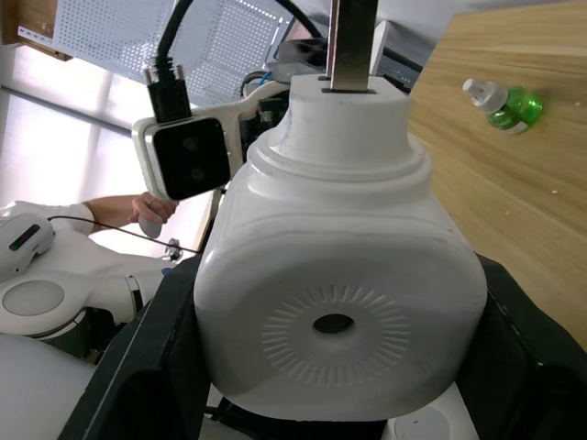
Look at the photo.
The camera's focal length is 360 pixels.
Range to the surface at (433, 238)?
2.4 inches
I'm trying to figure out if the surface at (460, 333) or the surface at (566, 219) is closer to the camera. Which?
The surface at (460, 333)
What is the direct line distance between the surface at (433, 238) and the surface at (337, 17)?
1.7 inches
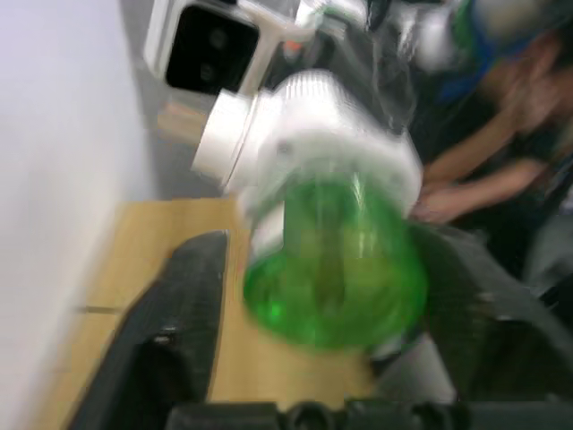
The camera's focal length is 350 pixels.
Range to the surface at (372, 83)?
4.5 inches
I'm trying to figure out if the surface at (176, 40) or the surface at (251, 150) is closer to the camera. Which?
The surface at (251, 150)
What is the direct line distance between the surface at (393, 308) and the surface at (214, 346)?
1.6 inches
